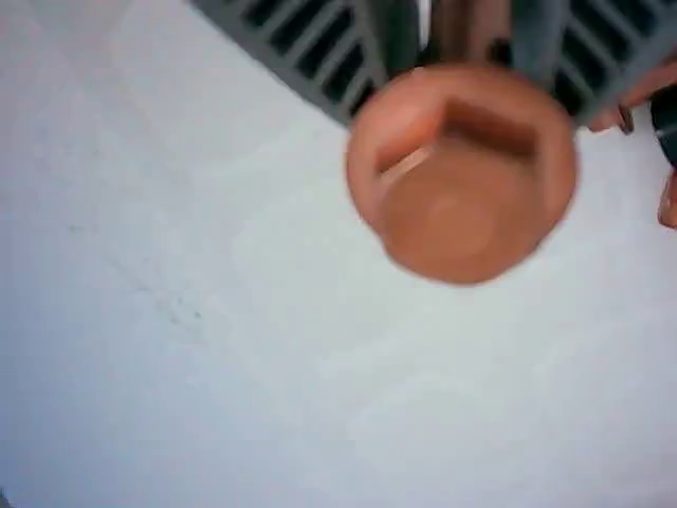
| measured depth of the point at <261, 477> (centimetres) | 23.3 |
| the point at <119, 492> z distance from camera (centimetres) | 21.9 |
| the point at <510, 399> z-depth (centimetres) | 23.8 |
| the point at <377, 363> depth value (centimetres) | 24.1 |
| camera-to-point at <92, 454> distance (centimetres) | 22.3 |
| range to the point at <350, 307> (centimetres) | 24.3 |
